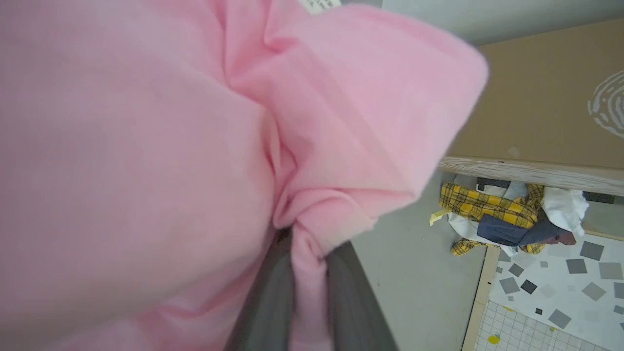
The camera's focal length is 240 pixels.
Input: Report the depth value at the point at (488, 17). Round it. Write numbers in words.
Output: Forty-six centimetres.
